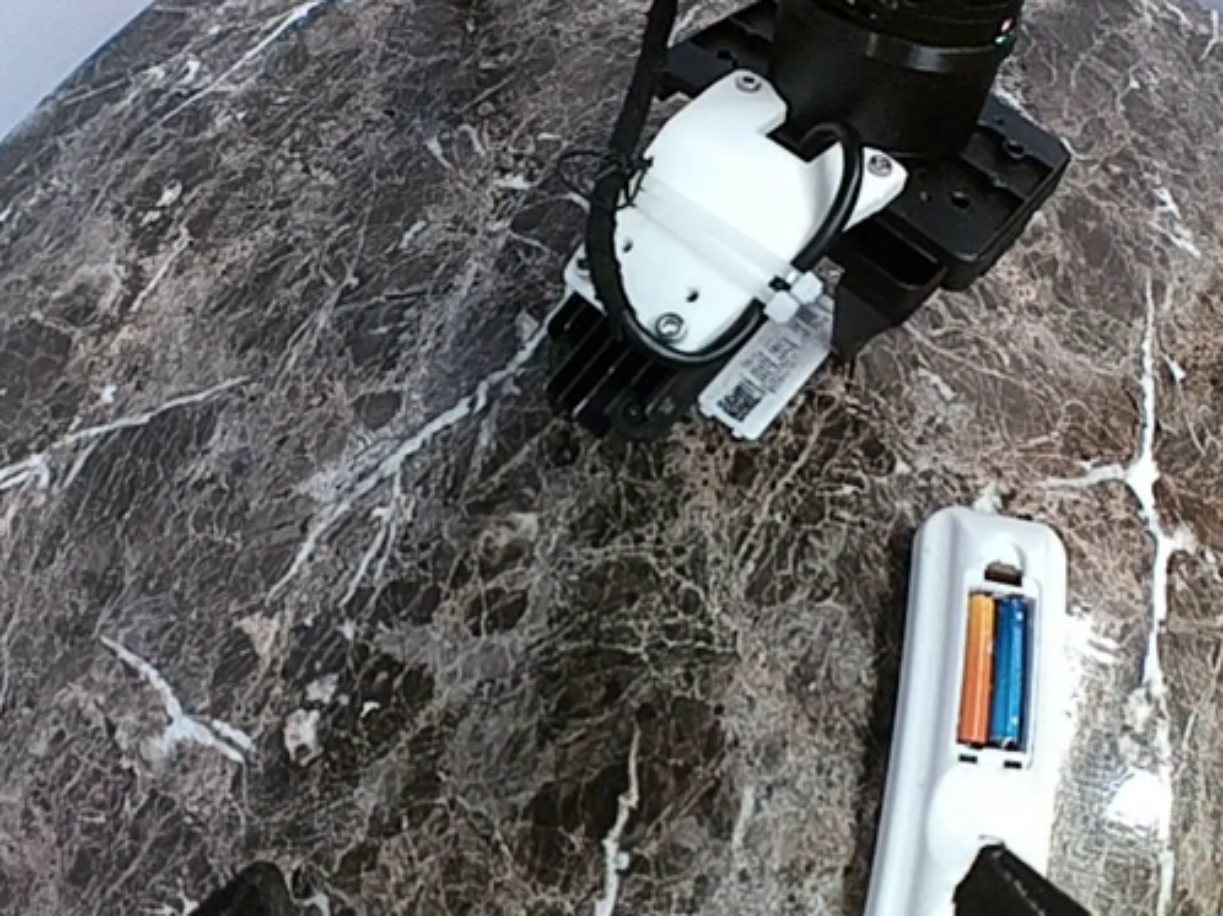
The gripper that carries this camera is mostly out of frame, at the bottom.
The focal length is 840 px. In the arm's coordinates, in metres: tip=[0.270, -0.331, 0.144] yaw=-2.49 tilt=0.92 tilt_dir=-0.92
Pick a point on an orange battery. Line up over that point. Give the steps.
Orange battery: at (983, 610)
Spot straight below the gripper: (630, 900)
Error right in the image ~ 0.102 m
Error up in the image ~ 0.072 m
Image right, in the arm's axes = (cos(yaw), sin(yaw)) = (cos(-2.49), sin(-2.49)) = (-0.795, -0.606)
Image up, in the arm's axes = (-sin(yaw), cos(yaw)) = (0.606, -0.795)
Move = error right * image right + error up * image up = 0.102 * (-0.795, -0.606) + 0.072 * (0.606, -0.795) = (-0.037, -0.119) m
New position = tip + move = (0.270, -0.331) + (-0.037, -0.119) = (0.233, -0.450) m
Distance to move = sqrt((-0.037)**2 + (-0.119)**2) = 0.125 m
Lined up to begin with (within 0.02 m)? 0.125 >= 0.02, so no
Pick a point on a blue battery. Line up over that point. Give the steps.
Blue battery: at (1010, 659)
Spot straight below the gripper: (630, 900)
Error right in the image ~ 0.108 m
Error up in the image ~ 0.057 m
Image right, in the arm's axes = (cos(yaw), sin(yaw)) = (cos(-2.49), sin(-2.49)) = (-0.795, -0.606)
Image up, in the arm's axes = (-sin(yaw), cos(yaw)) = (0.606, -0.795)
Move = error right * image right + error up * image up = 0.108 * (-0.795, -0.606) + 0.057 * (0.606, -0.795) = (-0.051, -0.111) m
New position = tip + move = (0.270, -0.331) + (-0.051, -0.111) = (0.219, -0.442) m
Distance to move = sqrt((-0.051)**2 + (-0.111)**2) = 0.122 m
Lined up to begin with (within 0.02 m)? 0.122 >= 0.02, so no
